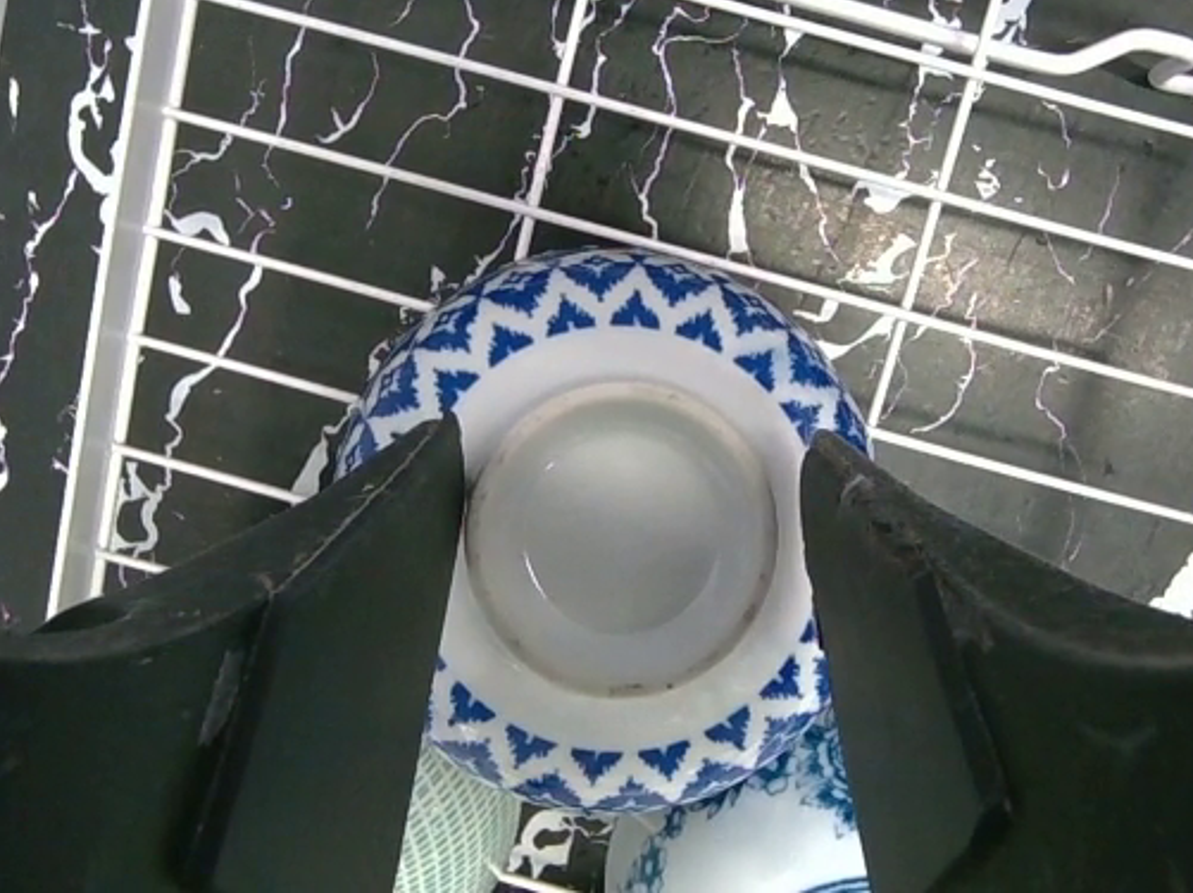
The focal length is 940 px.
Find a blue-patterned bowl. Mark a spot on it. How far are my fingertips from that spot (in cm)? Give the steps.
Where the fingertips would meet: at (628, 446), depth ≈ 14.9 cm
Blue-patterned bowl: at (586, 339), depth ≈ 15.8 cm
Forward = object depth - fingertip depth = 15.8 - 14.9 = 0.9 cm
Right of the fingertips ≈ -0.7 cm
Down from the fingertips ≈ -1.7 cm
Distance = √(forward² + right² + down²) = √(0.9² + (-0.7)² + (-1.7)²) = 2.0 cm
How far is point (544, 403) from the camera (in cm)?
15.2
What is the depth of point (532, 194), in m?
0.247
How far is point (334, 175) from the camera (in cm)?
25.0
